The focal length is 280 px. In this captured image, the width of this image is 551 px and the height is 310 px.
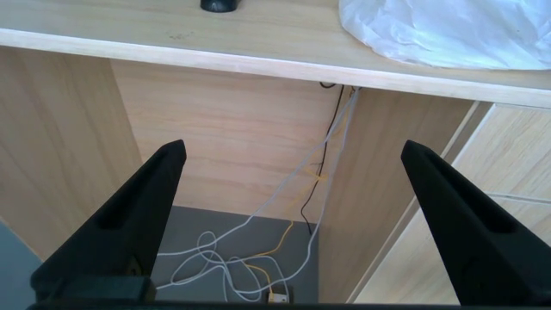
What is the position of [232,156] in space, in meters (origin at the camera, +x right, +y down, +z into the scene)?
(-0.156, -0.004, 1.025)

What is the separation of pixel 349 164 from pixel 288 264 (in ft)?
1.720

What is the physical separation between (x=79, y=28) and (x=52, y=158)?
1.740 ft

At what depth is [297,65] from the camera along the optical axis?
26.0cm

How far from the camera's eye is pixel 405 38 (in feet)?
0.891

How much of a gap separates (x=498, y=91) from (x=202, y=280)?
1069 mm

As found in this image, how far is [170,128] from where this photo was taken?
3.181ft

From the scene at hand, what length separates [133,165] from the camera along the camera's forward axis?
103.0 cm

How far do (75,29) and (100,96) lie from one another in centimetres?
60.2

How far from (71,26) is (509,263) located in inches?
15.33

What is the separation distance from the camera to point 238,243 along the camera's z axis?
3.784ft

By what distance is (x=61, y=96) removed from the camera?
2.230 ft

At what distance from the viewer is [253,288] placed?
1.043 meters

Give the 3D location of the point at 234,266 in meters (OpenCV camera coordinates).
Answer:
(-0.157, 0.423, 1.091)

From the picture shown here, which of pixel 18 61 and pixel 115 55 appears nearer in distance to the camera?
pixel 115 55

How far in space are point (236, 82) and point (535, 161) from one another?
2.252 feet

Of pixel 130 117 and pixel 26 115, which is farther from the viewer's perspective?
pixel 130 117

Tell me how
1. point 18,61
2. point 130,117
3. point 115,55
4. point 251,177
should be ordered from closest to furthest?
point 115,55
point 18,61
point 130,117
point 251,177

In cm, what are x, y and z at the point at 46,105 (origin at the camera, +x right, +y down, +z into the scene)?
(-52.6, -11.8, 64.4)

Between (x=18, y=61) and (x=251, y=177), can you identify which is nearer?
(x=18, y=61)

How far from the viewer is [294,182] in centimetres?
107.5

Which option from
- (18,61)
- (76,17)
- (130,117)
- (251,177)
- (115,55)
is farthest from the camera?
(251,177)

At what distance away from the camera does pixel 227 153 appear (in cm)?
101.7
